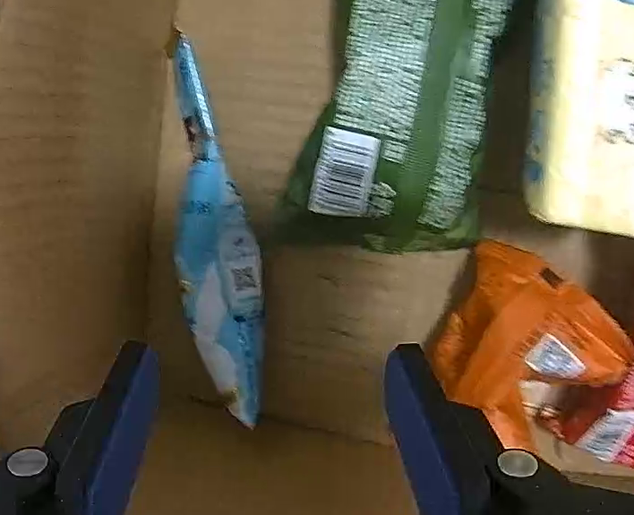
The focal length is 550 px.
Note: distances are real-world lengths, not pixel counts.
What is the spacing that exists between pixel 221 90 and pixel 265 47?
0.025m

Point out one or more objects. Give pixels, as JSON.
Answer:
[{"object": "cardboard box", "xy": [85, 108]}]

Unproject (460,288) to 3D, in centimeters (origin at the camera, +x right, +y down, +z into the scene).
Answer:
(5.7, 1.3, 21.6)

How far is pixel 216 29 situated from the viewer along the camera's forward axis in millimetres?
212

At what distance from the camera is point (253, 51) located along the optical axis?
211 mm

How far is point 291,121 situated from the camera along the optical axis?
21.3cm

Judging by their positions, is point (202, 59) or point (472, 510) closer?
point (472, 510)

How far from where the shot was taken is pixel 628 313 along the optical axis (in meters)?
0.199

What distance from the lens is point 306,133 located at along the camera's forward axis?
0.697 ft

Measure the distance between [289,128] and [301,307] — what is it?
0.074 m

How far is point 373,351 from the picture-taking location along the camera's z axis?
0.751 ft

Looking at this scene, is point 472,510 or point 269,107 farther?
point 269,107

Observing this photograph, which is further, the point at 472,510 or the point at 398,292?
the point at 398,292

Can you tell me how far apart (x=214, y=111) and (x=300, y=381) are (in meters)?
0.121

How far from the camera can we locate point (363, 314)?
226 mm

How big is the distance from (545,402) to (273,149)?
0.507 feet

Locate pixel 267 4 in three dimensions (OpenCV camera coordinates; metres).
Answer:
(-0.019, -0.101, 0.206)

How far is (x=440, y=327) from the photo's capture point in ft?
0.719
